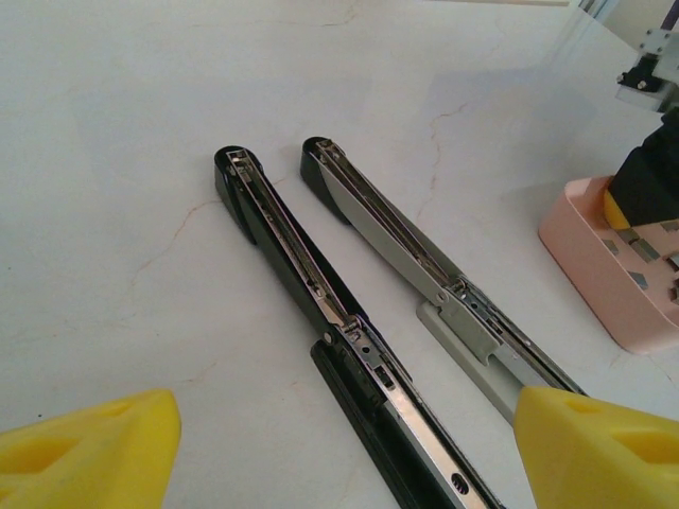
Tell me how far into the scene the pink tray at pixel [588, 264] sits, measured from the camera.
0.289 m
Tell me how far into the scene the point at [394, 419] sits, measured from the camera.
0.193 m
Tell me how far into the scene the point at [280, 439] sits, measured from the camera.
0.199 m
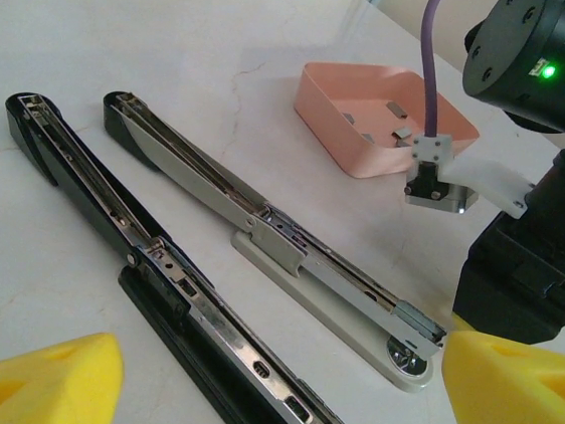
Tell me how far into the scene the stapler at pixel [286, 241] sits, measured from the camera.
0.246 m
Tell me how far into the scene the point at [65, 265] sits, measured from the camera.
0.215 m
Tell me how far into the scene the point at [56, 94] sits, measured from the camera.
0.297 m
